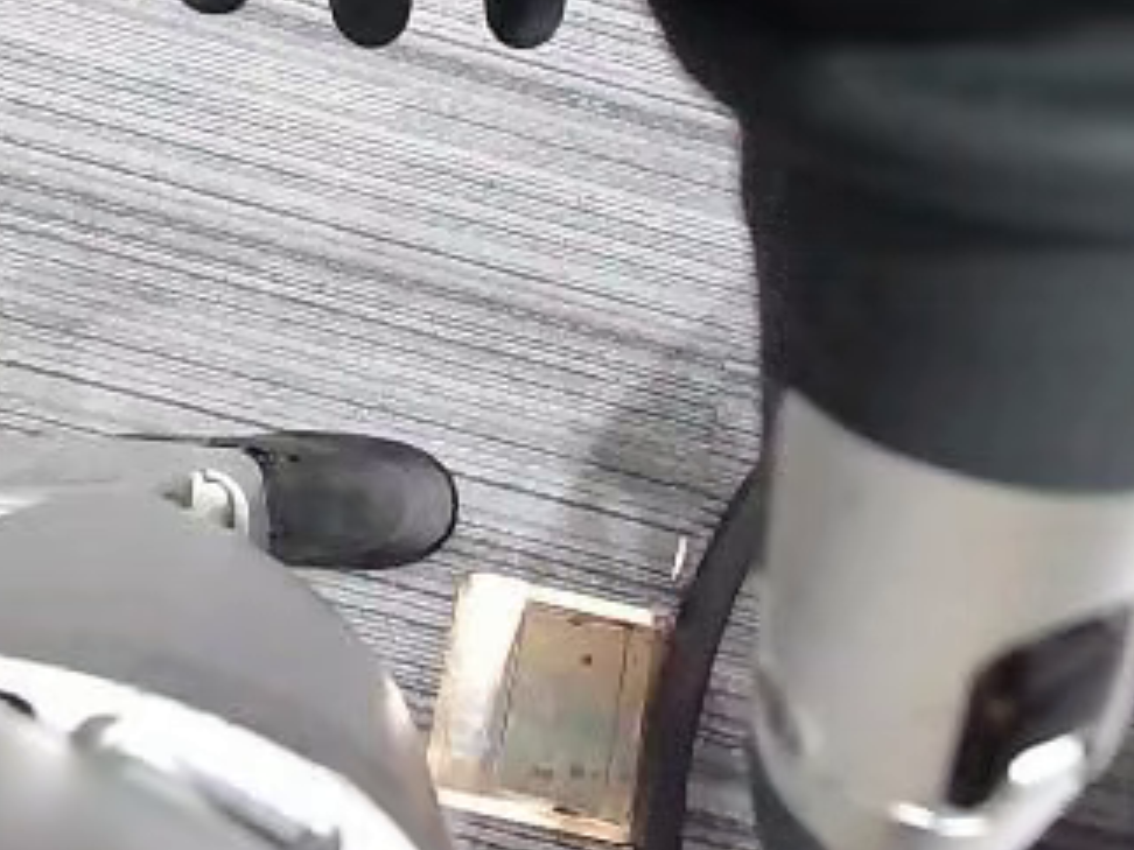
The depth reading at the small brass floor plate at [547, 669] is 527 millimetres.
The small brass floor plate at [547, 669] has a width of 102 millimetres.
